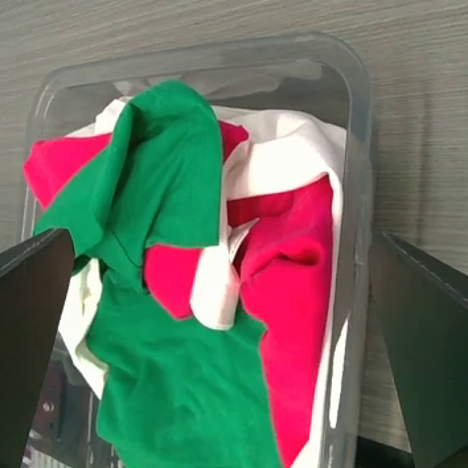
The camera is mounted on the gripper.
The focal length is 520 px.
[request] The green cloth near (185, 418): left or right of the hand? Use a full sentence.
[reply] Aligning the TCP with the green cloth near (185, 418) requires a shift to the left.
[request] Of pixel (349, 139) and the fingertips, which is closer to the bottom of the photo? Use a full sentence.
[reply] The fingertips are closer to the bottom edge than pixel (349, 139).
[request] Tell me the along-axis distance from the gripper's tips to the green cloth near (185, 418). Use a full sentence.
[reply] The approach depth from the fingertips to the green cloth near (185, 418) is about 1.0 inches.
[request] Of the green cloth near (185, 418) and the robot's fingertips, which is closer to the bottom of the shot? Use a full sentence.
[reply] The green cloth near (185, 418) is nearer the bottom of the shot than the robot's fingertips.
